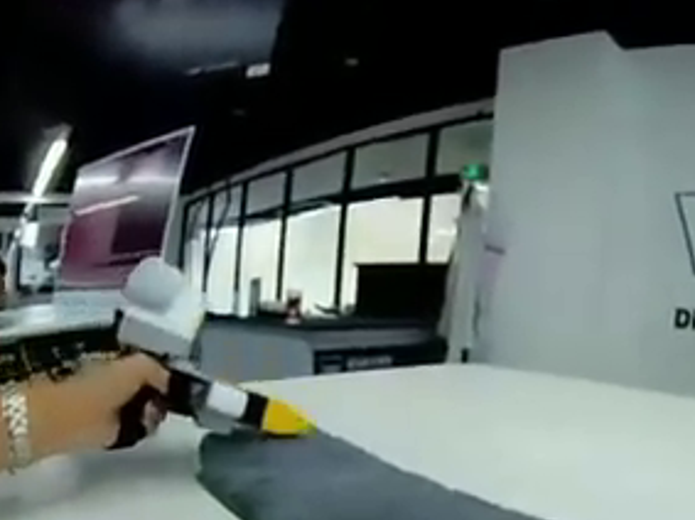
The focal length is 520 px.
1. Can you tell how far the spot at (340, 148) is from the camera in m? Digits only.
5.36
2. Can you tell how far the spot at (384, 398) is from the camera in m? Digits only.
0.78
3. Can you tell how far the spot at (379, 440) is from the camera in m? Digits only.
0.53
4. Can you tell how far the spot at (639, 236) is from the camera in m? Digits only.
2.50
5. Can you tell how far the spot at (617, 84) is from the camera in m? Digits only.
2.64
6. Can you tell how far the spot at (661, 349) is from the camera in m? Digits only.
2.33
